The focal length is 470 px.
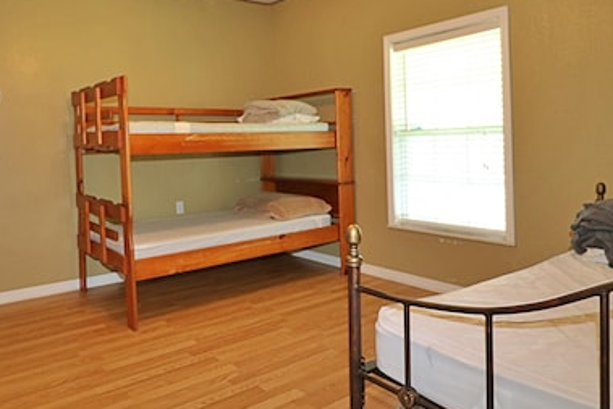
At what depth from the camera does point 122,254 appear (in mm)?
2837

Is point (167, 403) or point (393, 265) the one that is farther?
point (393, 265)

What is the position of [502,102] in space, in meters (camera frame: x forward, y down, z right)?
(3.07, -0.65, 1.20)

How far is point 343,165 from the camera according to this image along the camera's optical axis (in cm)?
389

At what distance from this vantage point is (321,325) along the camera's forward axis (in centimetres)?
291

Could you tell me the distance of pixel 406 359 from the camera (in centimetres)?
127

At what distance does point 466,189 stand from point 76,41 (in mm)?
3050

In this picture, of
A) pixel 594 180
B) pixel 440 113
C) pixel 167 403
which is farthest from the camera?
pixel 440 113

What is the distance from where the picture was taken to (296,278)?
3871 mm

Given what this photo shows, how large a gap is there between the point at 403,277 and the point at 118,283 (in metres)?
2.22

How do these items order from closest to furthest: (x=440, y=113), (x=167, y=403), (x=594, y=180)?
(x=167, y=403)
(x=594, y=180)
(x=440, y=113)

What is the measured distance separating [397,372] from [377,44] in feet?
9.39

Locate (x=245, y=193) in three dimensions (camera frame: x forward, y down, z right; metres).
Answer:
(4.50, -0.12, -0.61)

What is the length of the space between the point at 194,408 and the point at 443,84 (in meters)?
2.56

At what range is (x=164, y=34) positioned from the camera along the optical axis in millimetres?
3803

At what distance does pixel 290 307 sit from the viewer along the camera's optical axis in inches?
126

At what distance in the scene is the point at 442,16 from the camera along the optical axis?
3244 mm

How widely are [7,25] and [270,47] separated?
2.41m

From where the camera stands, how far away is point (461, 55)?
3.24m

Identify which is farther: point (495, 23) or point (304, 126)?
point (304, 126)

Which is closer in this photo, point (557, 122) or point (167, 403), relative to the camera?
point (167, 403)

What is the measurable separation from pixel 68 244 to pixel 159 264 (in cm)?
104

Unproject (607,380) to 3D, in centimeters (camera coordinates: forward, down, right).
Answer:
(91, 29, 50)
